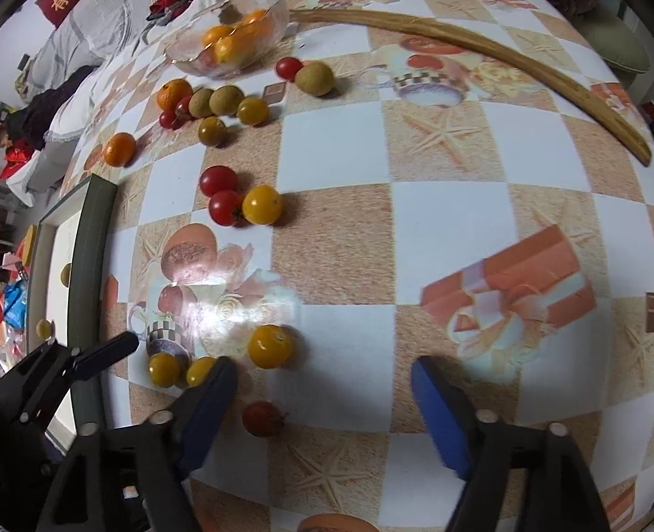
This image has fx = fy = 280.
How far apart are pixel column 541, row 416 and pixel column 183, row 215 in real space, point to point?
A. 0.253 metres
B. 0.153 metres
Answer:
A. 0.253 metres
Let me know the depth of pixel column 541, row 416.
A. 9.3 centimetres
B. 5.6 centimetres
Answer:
A. 9.3 centimetres
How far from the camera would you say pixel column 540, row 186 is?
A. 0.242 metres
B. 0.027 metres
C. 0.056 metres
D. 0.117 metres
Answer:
D. 0.117 metres
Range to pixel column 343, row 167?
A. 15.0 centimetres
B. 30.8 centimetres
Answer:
A. 15.0 centimetres
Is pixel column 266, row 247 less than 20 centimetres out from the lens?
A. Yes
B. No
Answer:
A. Yes
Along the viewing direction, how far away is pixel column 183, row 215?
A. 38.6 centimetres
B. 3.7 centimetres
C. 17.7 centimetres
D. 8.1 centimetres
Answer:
C. 17.7 centimetres
